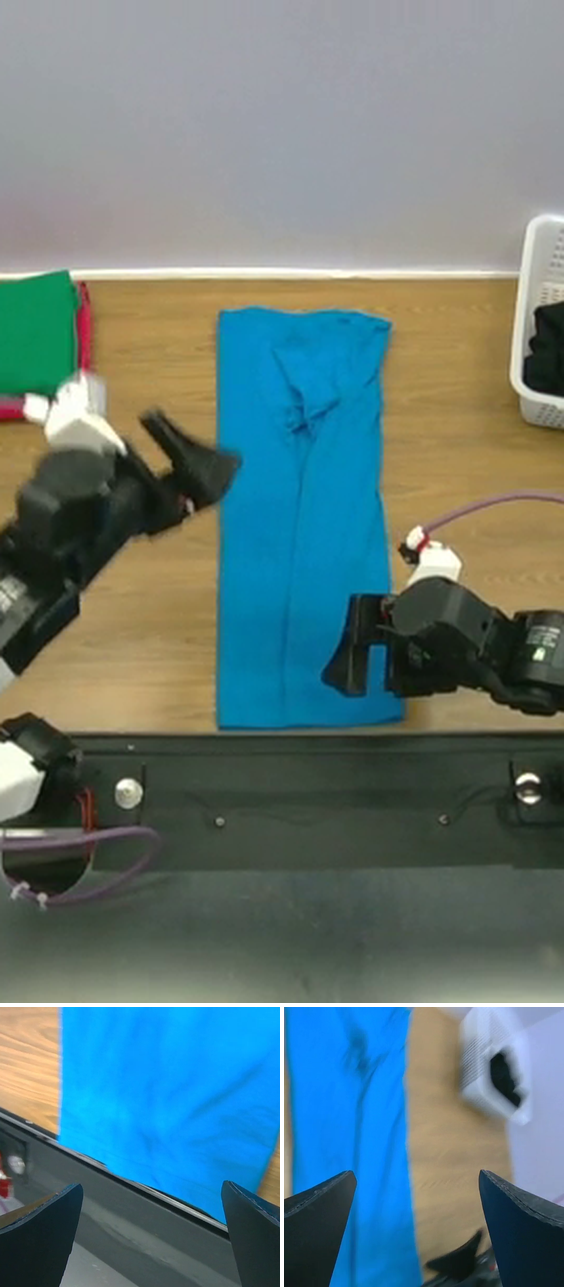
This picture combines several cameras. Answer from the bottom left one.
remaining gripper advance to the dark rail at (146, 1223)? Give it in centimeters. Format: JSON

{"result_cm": 2.8}

